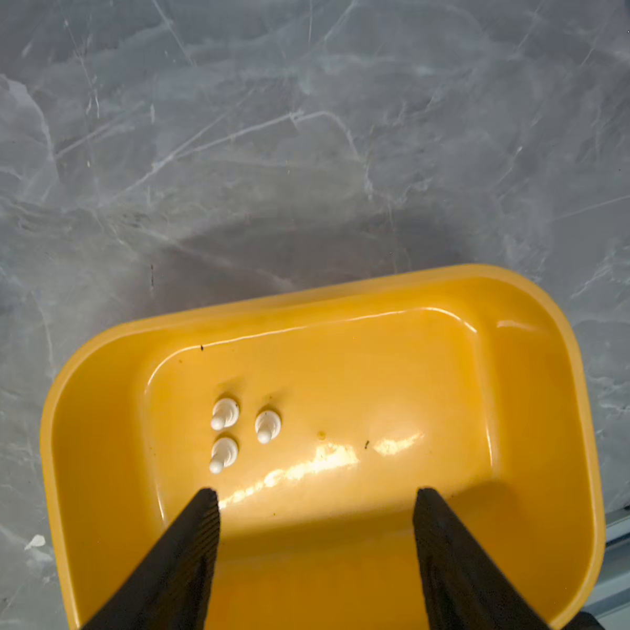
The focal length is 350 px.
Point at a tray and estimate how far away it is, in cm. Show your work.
Location: (576, 381)
Opposite edges: (41, 447), (595, 447)
Size in the image = 595 − 41 = 554 px
True size ≈ 24.6 cm
Depth = focal length × true size / size in the image = 350 × 24.6 / 554 = 15.5 cm
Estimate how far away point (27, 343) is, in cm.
21.9
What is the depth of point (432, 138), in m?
0.22
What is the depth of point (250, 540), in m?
0.22
